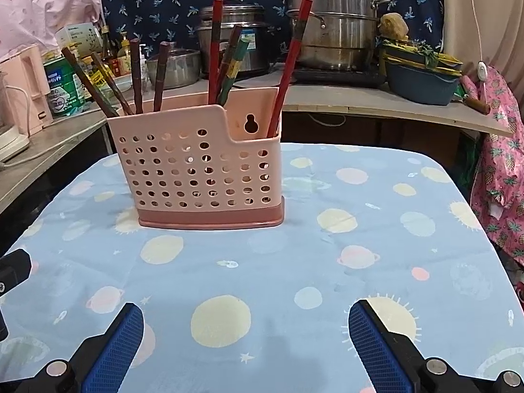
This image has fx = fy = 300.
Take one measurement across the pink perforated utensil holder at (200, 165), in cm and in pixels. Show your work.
Actual size: about 16.1 cm
Edge pixels: (191, 94), (202, 229)
Size in pixels = sqrt((202 - 191)^2 + (229 - 94)^2) = 135 px
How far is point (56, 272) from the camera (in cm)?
31.1
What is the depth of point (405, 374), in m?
0.069
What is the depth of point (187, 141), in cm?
28.7
